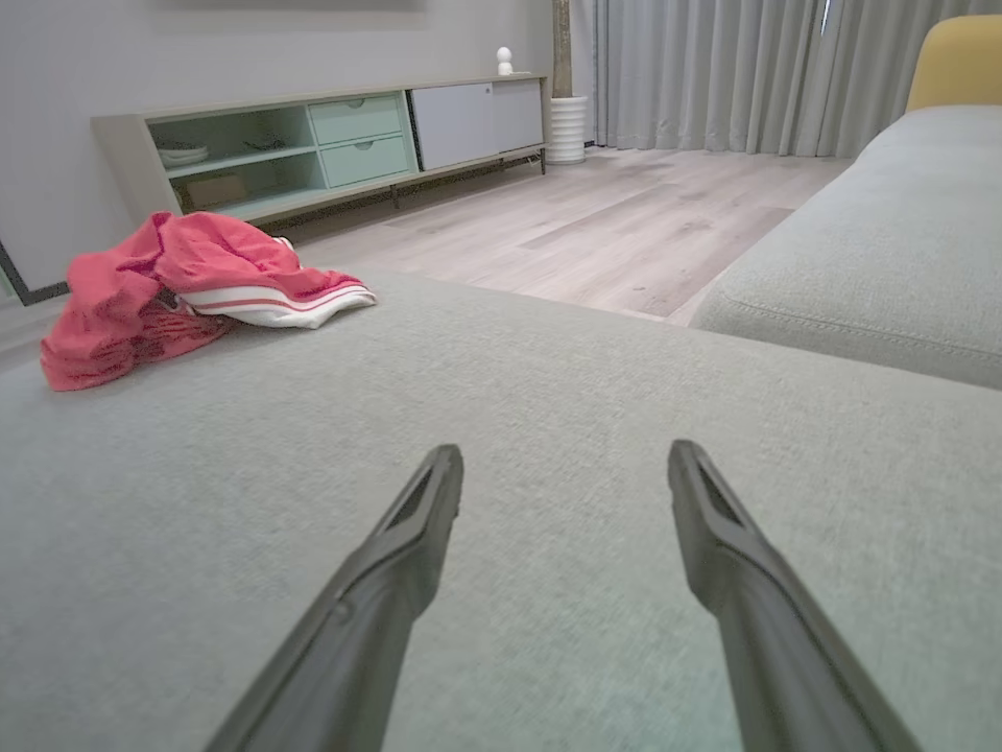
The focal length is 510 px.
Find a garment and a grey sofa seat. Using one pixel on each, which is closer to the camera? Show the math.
Garment: pixel (197, 264), depth ≈ 36.0 cm
Grey sofa seat: pixel (996, 264), depth ≈ 47.0 cm
Compare the depths: 36.0 < 47.0
Closer: garment
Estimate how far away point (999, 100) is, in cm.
186.9
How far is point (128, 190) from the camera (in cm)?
165.5
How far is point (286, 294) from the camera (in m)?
0.38
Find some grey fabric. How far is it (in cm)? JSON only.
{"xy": [127, 518], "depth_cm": 22.7}
